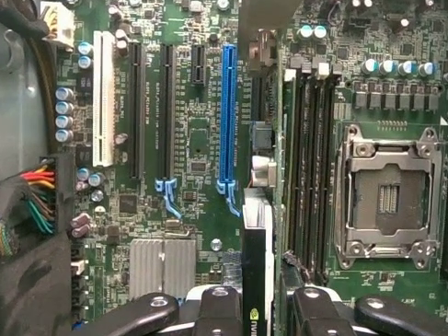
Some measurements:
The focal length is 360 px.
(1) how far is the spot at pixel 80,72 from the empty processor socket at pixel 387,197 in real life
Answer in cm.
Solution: 22.8 cm
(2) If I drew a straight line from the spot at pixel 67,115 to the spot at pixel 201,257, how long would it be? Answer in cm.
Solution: 13.2 cm
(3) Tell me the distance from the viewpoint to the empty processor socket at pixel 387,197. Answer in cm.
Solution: 25.2 cm
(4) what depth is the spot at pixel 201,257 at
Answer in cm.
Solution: 25.8 cm
